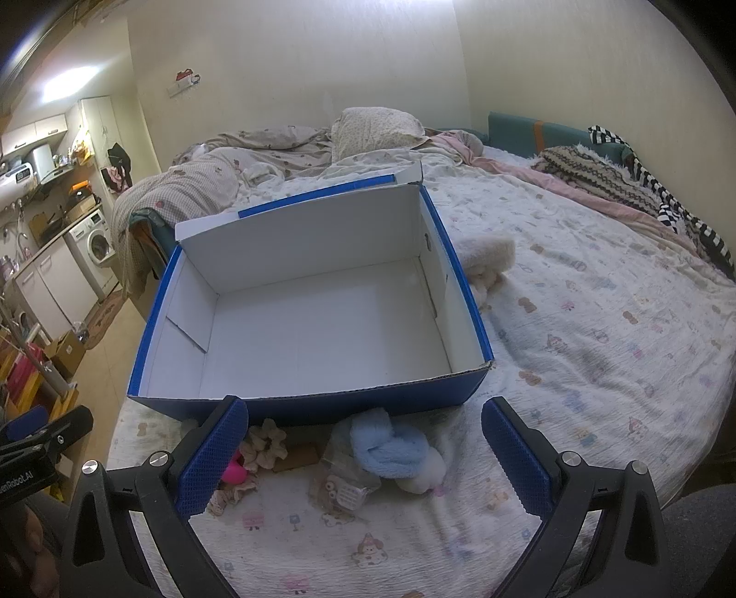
Prompt: Out of the point at (x=179, y=338) and the point at (x=493, y=223), which is closer in? Answer in JSON.
Response: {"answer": "point at (x=179, y=338)"}

Prompt: How far back from the lens is the point at (x=467, y=500), in inches? Answer in JSON.
Response: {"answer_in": 7.8}

Prompt: Tell me how far into the scene the point at (x=278, y=114) sits, measured from the camera. Give it in inches. Answer in JSON.
Response: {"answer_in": 51.8}

Prompt: Work out whether the point at (x=190, y=123) or the point at (x=489, y=349) is the more distant one. Answer in JSON.
Response: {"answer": "point at (x=190, y=123)"}

